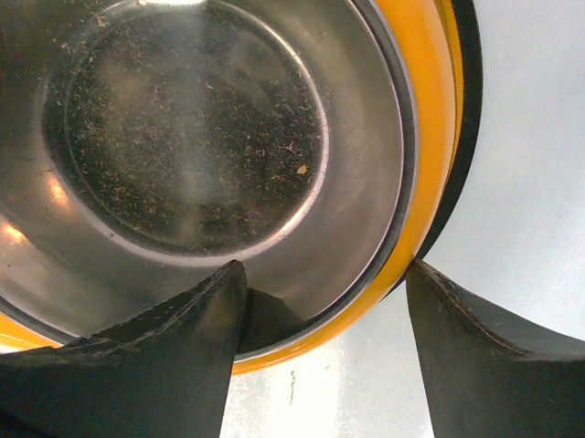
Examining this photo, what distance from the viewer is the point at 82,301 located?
0.449ft

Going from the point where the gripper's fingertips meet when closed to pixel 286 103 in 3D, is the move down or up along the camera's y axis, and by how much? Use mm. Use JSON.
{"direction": "up", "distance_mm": 61}

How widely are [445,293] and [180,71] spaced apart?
0.383ft

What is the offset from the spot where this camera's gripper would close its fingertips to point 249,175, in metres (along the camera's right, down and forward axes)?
(-0.029, -0.035, 0.008)

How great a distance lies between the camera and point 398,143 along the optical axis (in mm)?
116

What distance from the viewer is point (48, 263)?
135 mm

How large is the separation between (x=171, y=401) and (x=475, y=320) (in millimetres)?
66

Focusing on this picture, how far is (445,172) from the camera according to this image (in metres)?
0.117

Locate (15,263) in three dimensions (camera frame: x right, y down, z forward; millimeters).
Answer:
(-86, 14, 129)

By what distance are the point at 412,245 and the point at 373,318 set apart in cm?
8.2

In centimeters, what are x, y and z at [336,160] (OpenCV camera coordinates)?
(1.7, -2.2, 14.7)

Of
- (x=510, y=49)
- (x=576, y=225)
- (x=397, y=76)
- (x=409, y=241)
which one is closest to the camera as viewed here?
(x=397, y=76)

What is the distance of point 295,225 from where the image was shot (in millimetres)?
158

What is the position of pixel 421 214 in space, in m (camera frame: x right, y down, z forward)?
(0.041, -0.001, 0.121)

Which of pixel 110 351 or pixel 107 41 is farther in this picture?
pixel 107 41

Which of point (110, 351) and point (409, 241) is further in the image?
point (409, 241)

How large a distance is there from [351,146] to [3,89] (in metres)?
0.112

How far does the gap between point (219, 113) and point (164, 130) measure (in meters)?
0.022

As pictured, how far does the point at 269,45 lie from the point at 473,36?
0.076 m

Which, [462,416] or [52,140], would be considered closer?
[462,416]

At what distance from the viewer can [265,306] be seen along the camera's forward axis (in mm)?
145

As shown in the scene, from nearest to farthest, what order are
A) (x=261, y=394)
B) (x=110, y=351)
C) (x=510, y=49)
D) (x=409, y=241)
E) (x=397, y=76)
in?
(x=110, y=351) < (x=397, y=76) < (x=409, y=241) < (x=510, y=49) < (x=261, y=394)

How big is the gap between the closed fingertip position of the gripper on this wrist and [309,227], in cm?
1.6

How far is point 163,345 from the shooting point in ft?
0.261

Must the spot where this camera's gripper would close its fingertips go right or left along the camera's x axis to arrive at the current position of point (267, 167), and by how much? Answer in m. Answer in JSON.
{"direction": "left", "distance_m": 0.021}

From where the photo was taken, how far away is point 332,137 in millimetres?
147

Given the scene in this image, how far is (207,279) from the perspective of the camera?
0.406 feet
